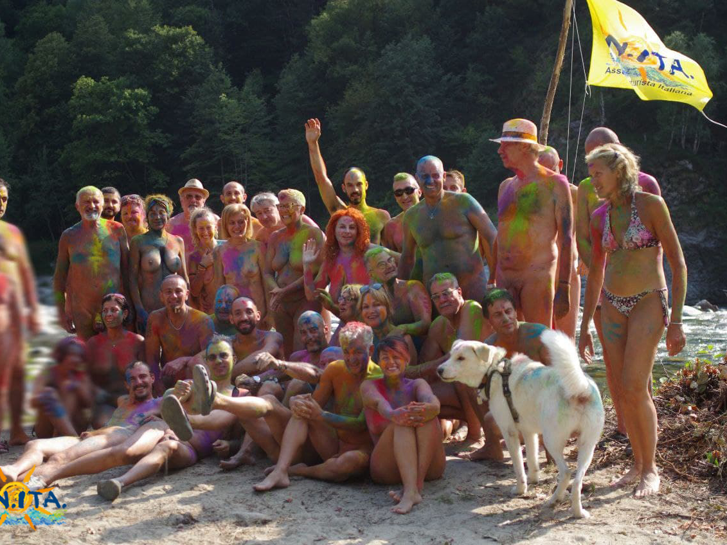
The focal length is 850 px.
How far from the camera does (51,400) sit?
1253 millimetres

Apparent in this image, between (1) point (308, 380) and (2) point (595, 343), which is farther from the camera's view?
(2) point (595, 343)

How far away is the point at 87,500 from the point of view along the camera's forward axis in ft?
17.4

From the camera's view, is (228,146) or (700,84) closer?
(700,84)

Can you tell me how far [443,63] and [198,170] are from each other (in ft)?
45.4

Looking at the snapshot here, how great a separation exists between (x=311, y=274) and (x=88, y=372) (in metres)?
5.68

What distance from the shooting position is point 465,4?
4619 cm

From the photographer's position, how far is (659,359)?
10051mm

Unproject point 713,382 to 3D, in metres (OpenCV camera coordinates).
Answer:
(2.80, 0.88, 6.83)

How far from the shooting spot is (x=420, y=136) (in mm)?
39109

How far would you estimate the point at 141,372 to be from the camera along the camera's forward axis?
5999 mm

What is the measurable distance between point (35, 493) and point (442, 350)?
2.91 m

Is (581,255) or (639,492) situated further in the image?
(581,255)

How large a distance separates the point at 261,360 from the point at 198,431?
93 centimetres

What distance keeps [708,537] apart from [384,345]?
2.12 meters

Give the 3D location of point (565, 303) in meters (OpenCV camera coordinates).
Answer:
(1.43, 0.22, 6.02)

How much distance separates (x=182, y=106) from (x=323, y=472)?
39.6 metres

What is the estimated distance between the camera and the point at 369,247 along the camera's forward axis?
693 cm

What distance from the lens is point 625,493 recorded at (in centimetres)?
522

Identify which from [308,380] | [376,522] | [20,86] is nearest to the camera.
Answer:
[20,86]

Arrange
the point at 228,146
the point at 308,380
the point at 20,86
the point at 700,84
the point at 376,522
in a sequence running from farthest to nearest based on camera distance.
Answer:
the point at 228,146
the point at 700,84
the point at 308,380
the point at 376,522
the point at 20,86

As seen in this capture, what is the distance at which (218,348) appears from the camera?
5955 mm

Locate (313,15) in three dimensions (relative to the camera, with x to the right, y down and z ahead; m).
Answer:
(-3.25, -16.67, 55.08)
